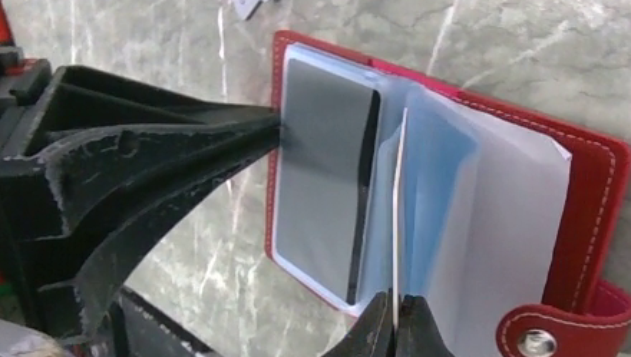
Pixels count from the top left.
Compute the depth of the thin card holder sleeve seen at (436, 195) in camera coordinates. Give it in centimetres. No need to be exact.
=> 17 cm
Which object, the point at (116, 329) or the point at (55, 152), has more distance to the camera?
=> the point at (116, 329)
Verify: the point at (132, 356) has smaller depth from the camera than the point at (376, 10). Return a boolean.
=> false
Taking depth into account, what's the distance between the point at (319, 131) and the thin card holder sleeve seen at (436, 195) (centimetres)? No need to be exact.
=> 8 cm
Please give distance of the point at (155, 177) from the point at (376, 10). Give it in centimetres. No need to be exact.
=> 9 cm
What's the distance between the point at (55, 152) and the point at (132, 356) (centimetres)? No need to be exact.
=> 34 cm
